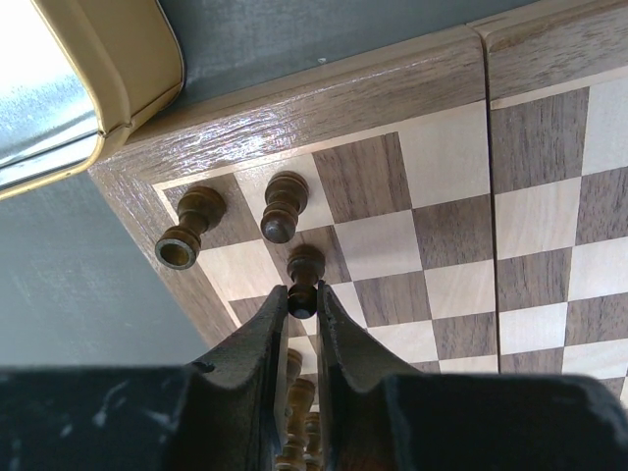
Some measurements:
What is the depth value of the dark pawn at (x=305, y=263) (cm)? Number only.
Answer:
15.2
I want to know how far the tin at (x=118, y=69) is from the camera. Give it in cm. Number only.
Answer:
10.2
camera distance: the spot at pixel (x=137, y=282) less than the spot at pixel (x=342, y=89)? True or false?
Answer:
false
